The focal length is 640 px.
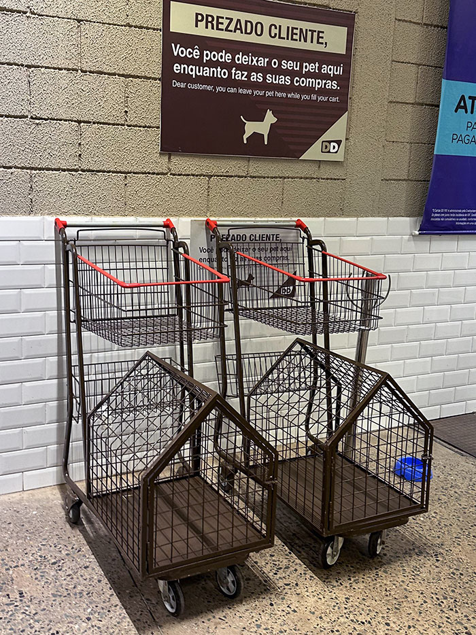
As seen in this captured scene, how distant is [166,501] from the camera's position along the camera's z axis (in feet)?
8.16

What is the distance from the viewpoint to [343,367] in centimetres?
278

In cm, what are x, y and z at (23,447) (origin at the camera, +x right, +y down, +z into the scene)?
(-95, 58, 286)

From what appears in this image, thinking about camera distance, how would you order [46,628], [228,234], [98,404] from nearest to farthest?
[46,628] → [98,404] → [228,234]

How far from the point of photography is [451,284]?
3.83 m

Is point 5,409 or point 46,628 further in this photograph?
point 5,409

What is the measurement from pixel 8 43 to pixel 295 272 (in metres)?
1.67

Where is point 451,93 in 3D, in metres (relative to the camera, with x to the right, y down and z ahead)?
(1.15, -1.20, 3.46)

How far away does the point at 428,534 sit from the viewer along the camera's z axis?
2715 mm

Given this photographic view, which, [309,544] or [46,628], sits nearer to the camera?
[46,628]

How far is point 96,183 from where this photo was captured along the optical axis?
9.18 feet

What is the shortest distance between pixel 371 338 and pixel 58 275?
1760 millimetres

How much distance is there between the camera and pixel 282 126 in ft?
10.2

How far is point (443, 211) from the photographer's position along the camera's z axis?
362 centimetres

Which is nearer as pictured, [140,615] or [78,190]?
[140,615]

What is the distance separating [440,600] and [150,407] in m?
1.39

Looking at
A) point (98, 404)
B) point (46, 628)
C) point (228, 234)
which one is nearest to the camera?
point (46, 628)

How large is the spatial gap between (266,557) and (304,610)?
0.35 meters

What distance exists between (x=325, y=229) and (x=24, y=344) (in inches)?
63.0

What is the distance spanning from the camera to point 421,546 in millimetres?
2615

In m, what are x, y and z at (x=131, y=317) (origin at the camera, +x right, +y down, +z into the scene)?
(-0.40, 0.00, 2.45)

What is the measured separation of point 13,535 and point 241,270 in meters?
1.55

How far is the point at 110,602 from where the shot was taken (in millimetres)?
2180
